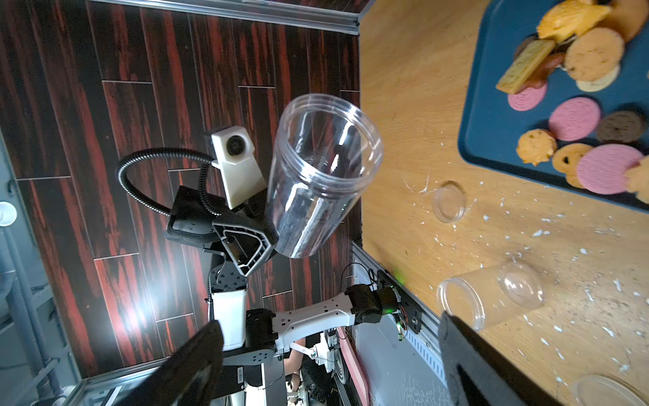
forward gripper travel left to the cookies seen at (575,120): 7.8 inches
horizontal and vertical TCP correction for the cookies seen at (575,120): Right 10.6 inches, up 2.0 inches
